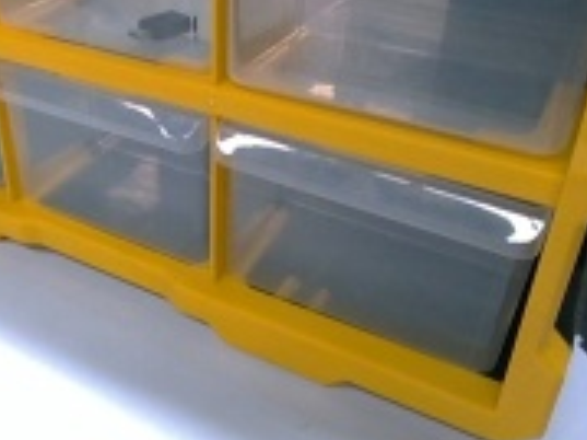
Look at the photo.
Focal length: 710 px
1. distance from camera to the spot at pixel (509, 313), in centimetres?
approximately 25.9 centimetres
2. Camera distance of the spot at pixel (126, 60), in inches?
approximately 10.7 inches
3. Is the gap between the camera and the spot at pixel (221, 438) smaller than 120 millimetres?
nope
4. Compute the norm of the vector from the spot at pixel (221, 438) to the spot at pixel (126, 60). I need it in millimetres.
approximately 150 millimetres
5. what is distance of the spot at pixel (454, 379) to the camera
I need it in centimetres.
approximately 27.6 centimetres
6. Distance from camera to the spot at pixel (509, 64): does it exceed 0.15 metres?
yep
